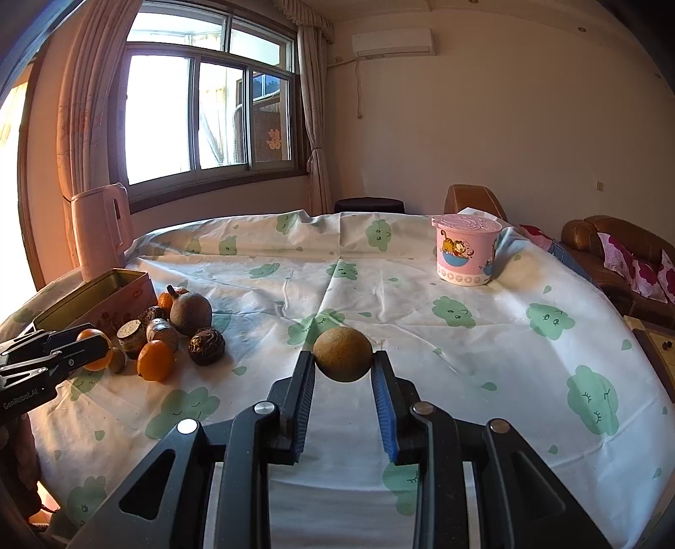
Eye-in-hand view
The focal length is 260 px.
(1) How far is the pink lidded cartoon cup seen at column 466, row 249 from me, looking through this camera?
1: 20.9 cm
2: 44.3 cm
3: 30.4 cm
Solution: 3
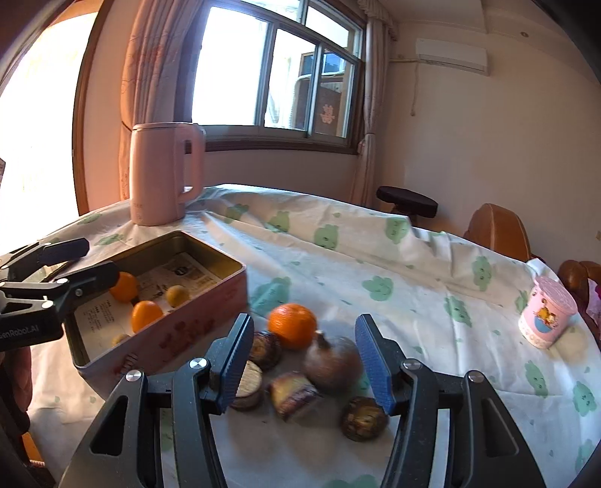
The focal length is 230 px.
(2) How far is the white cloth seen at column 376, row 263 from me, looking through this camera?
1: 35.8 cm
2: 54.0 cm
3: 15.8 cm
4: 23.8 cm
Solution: 1
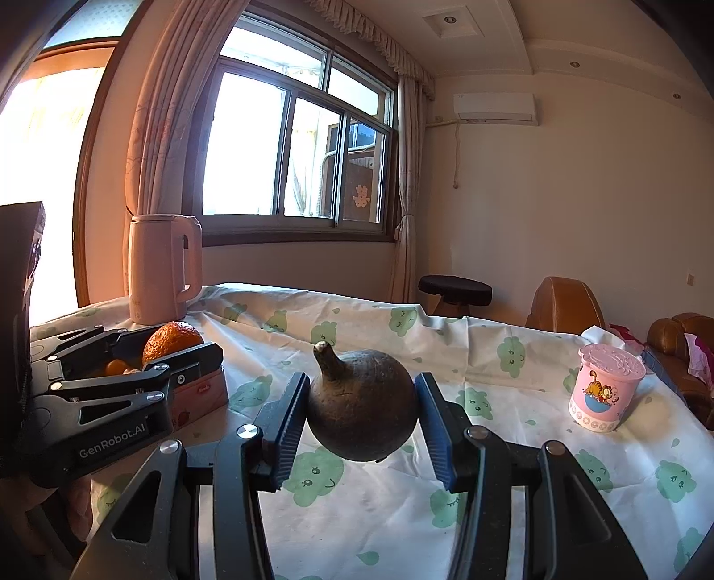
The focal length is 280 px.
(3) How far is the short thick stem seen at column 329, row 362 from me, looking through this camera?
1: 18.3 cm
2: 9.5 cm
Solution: 2
